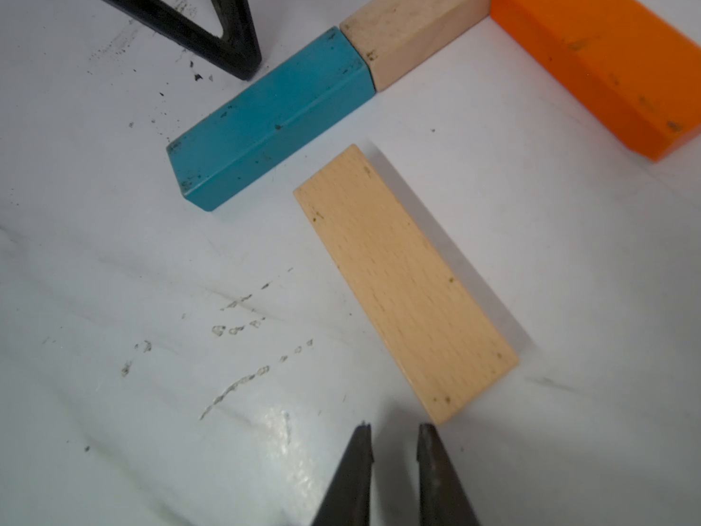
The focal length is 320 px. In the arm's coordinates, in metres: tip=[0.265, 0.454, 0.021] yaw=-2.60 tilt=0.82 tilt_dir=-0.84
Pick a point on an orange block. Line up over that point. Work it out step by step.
Orange block: at (656, 89)
Spot straight below the gripper: (396, 443)
Error right in the picture ≈ 0.087 m
Error up in the picture ≈ 0.100 m
Picture right, in the arm's axes = (cos(yaw), sin(yaw)) = (cos(-2.60), sin(-2.60)) = (-0.857, -0.516)
Picture up, in the arm's axes = (-sin(yaw), cos(yaw)) = (0.516, -0.857)
Move = error right × picture right + error up × picture up = 0.087 × (-0.857, -0.516) + 0.100 × (0.516, -0.857) = (-0.023, -0.131) m
Goal = tip + move = (0.265, 0.454) + (-0.023, -0.131) = (0.242, 0.323) m
Length of the move = √((-0.023)² + (-0.131)²) = 0.133 m
Lined up already (within 0.02 m)? 0.133 ≥ 0.02, so no
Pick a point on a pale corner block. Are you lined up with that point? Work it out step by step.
Pale corner block: at (407, 23)
Spot straight below the gripper: (396, 443)
Error right in the picture ≈ 0.007 m
Error up in the picture ≈ 0.144 m
Picture right, in the arm's axes = (cos(yaw), sin(yaw)) = (cos(-2.60), sin(-2.60)) = (-0.857, -0.516)
Picture up, in the arm's axes = (-sin(yaw), cos(yaw)) = (0.516, -0.857)
Move = error right × picture right + error up × picture up = 0.007 × (-0.857, -0.516) + 0.144 × (0.516, -0.857) = (0.068, -0.127) m
Goal = tip + move = (0.265, 0.454) + (0.068, -0.127) = (0.333, 0.327) m
Length of the move = √(0.068² + (-0.127)²) = 0.144 m
Lined up (within 0.02 m)? 0.144 ≥ 0.02, so no
